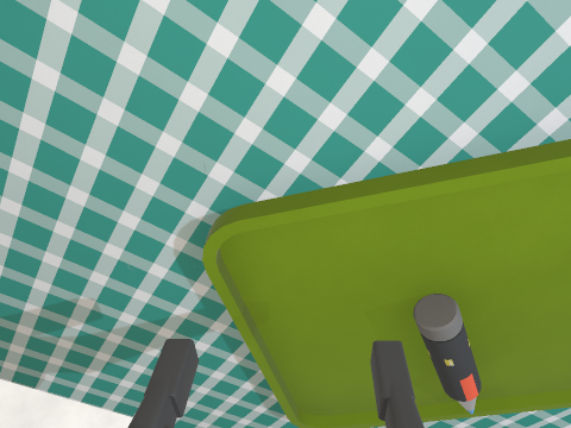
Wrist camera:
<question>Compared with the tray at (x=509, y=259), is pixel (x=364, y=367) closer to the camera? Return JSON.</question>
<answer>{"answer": false}</answer>
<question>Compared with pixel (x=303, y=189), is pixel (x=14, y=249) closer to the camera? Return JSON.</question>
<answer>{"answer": false}</answer>
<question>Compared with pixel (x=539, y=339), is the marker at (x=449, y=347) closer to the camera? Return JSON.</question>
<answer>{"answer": true}</answer>
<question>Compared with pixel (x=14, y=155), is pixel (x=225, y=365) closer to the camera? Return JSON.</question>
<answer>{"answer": false}</answer>
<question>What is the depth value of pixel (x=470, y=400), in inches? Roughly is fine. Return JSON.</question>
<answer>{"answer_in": 7}</answer>
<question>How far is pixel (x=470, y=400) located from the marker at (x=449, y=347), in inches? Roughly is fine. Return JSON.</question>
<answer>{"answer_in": 2}</answer>
